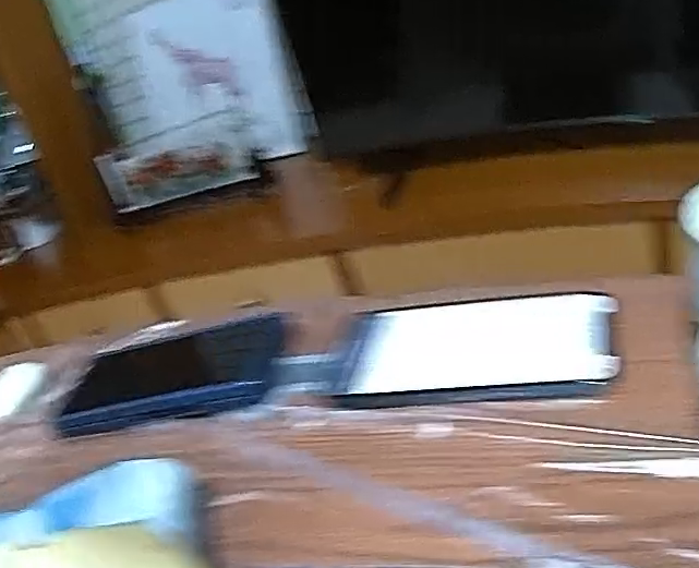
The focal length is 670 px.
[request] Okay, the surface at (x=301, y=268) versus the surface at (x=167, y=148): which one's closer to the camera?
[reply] the surface at (x=301, y=268)
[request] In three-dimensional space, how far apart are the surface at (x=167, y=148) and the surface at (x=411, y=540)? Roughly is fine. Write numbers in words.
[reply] one hundred forty-one centimetres
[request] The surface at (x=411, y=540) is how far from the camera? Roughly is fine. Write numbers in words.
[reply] twenty-four centimetres
